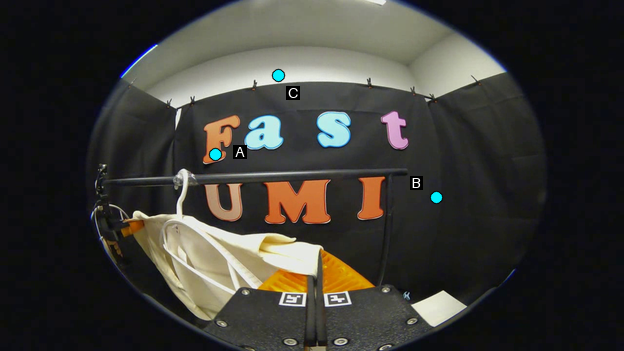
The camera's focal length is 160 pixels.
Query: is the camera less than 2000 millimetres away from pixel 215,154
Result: yep
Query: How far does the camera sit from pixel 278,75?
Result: 943 millimetres
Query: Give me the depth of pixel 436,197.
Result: 859 millimetres
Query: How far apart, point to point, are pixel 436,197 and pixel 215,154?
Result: 1589 millimetres
